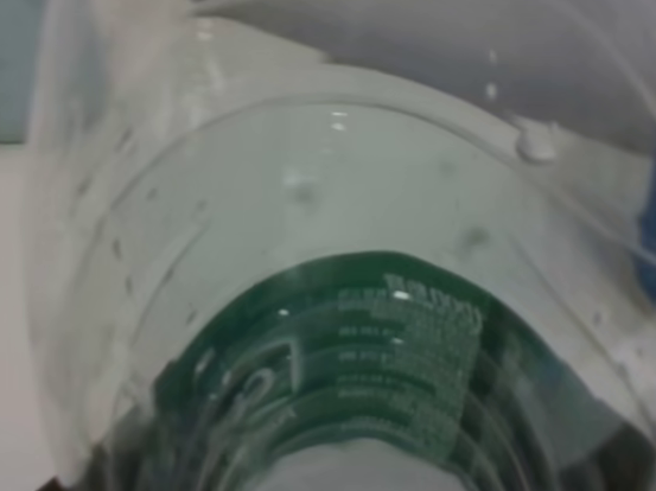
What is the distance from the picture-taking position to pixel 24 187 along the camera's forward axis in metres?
0.299

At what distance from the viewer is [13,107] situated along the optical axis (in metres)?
0.307

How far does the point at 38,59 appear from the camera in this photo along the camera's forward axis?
0.297m

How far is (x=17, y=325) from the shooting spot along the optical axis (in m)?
0.245
